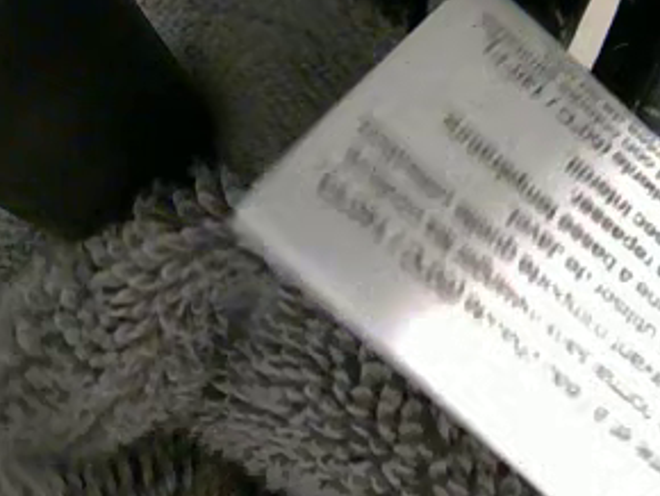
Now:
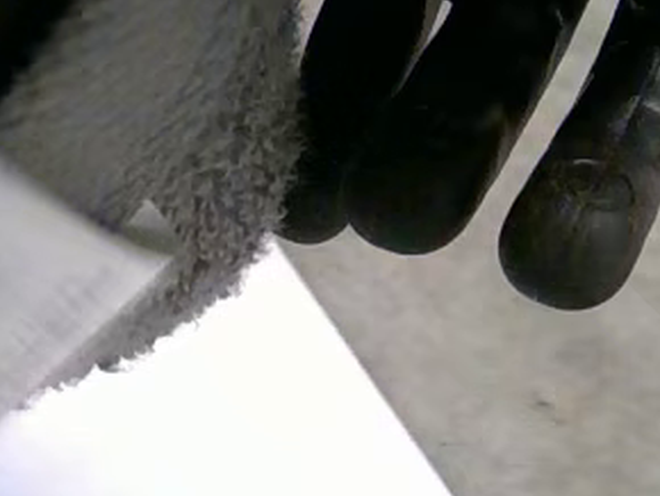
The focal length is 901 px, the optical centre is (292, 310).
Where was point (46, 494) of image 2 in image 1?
out of view
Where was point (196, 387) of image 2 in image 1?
out of view
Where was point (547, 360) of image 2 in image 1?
out of view
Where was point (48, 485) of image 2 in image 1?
out of view
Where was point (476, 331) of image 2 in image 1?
out of view
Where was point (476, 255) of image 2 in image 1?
out of view
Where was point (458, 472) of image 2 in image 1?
out of view
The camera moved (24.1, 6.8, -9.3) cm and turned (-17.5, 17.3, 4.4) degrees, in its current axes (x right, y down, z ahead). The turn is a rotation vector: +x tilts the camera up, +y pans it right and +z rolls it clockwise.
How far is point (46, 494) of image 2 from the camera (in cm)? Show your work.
Same point in image 1: out of view, so can't triangulate
Depth by eye ≈ 43.2 cm
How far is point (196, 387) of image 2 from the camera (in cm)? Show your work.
Same point in image 1: out of view, so can't triangulate
Depth by eye ≈ 56.9 cm
